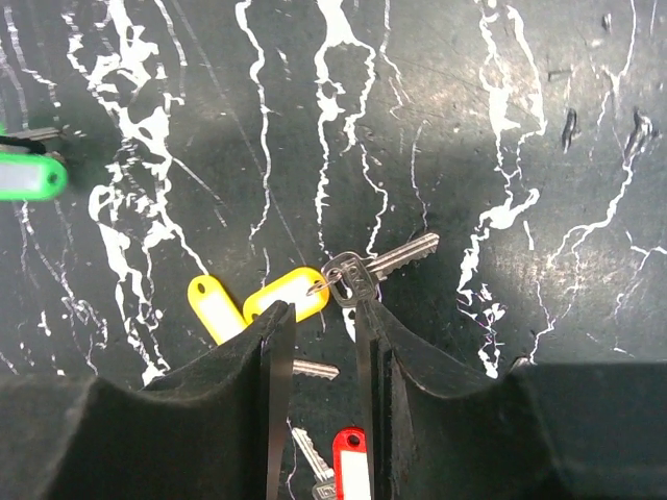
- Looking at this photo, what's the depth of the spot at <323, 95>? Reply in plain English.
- Measured from the camera, the spot at <323, 95> is 16.6 cm away.
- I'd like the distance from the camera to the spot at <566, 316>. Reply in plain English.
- Along the camera's viewing axis, the spot at <566, 316> is 15.8 cm out.
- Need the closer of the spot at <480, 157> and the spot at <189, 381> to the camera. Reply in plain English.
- In the depth comparison of the spot at <480, 157> and the spot at <189, 381>, the closer one is the spot at <189, 381>.
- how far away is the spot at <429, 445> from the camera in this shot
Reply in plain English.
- The distance between the camera and the spot at <429, 445> comes out to 6.5 cm.
